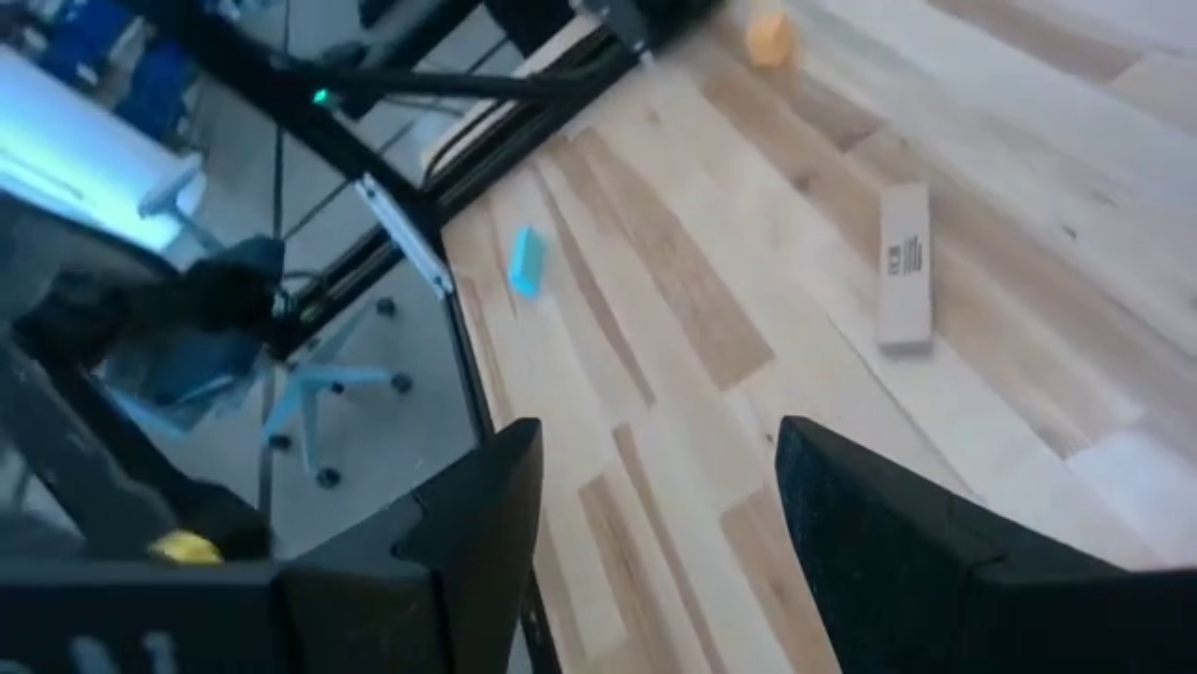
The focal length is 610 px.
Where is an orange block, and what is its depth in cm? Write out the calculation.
Position in the image: (771, 29)
Edges: (747, 39), (793, 39)
Span in the image = 793 - 747 = 46 px
Real span ≈ 4.3 cm
Depth = focal length × real span / span in the image = 610 × 4.3 / 46 = 57.0 cm
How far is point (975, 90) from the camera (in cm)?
43.4
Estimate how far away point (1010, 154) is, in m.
0.40
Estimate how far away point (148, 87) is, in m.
4.86
